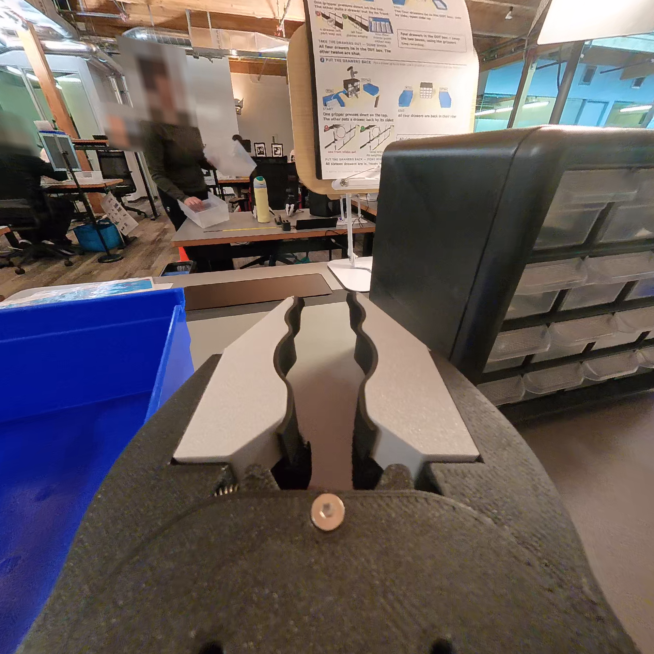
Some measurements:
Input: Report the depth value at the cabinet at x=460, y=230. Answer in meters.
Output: Around 0.161 m.
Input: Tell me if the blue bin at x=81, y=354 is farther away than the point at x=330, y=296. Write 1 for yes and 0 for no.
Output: 0
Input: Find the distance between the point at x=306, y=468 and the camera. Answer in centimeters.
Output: Somewhere near 21.0 cm.
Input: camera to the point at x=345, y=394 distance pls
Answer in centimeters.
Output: It's roughly 27.6 cm from the lens.
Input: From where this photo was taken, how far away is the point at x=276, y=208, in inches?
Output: Maybe 102.6 in.
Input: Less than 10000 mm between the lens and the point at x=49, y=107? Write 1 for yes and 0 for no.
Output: 1
